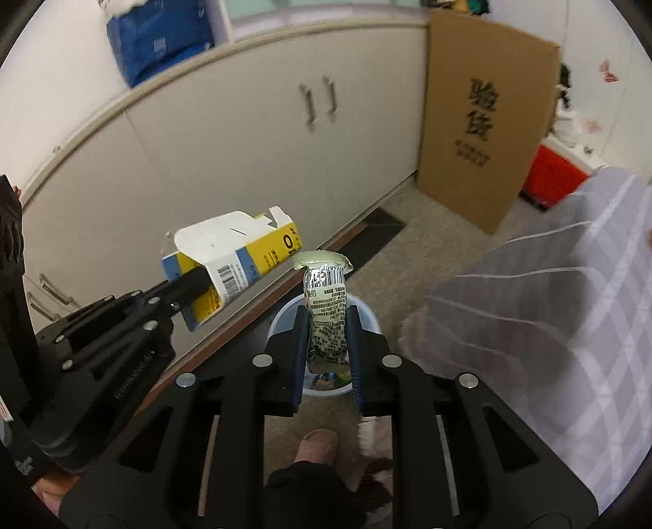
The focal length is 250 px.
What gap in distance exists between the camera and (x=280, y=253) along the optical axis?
6.91 inches

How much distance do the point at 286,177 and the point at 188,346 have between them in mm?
625

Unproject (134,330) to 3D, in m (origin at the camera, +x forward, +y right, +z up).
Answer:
(0.078, -0.080, -0.033)

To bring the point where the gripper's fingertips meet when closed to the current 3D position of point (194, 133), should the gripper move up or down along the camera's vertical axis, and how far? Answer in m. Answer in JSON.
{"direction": "up", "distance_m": 0.249}

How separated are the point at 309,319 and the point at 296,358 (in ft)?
0.113

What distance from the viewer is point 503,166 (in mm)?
689

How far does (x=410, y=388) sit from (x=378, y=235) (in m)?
0.940

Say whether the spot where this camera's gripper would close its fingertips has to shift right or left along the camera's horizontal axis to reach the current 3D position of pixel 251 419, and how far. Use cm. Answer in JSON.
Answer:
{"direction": "left", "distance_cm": 2.1}

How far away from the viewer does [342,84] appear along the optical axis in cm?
52.5

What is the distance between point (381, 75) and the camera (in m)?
0.581

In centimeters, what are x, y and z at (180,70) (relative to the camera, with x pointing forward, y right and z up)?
(28.1, -24.3, 29.9)

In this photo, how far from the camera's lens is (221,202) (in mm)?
510

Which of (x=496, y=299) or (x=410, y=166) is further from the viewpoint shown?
(x=410, y=166)

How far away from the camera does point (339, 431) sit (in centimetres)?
59.5

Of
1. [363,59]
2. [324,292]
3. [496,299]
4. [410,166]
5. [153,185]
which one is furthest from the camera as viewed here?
[410,166]

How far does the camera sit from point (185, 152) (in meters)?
0.385

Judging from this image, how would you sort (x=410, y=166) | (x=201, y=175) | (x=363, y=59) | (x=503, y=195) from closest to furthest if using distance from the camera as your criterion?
(x=201, y=175) → (x=363, y=59) → (x=503, y=195) → (x=410, y=166)

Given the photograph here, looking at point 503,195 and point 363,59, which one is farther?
point 503,195

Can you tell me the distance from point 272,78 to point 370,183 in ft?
1.800

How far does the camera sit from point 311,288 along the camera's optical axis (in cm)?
12.5

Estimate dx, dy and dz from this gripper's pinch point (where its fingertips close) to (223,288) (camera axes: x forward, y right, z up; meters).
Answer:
(0.000, -0.058, 0.015)

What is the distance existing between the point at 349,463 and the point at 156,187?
841 mm

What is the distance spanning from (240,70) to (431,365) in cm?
59.8

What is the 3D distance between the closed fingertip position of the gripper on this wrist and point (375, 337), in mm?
39

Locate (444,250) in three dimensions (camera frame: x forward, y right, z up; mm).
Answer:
(903, 454, 2)

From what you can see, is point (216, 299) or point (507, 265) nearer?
point (216, 299)

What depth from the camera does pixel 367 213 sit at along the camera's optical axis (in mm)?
1021
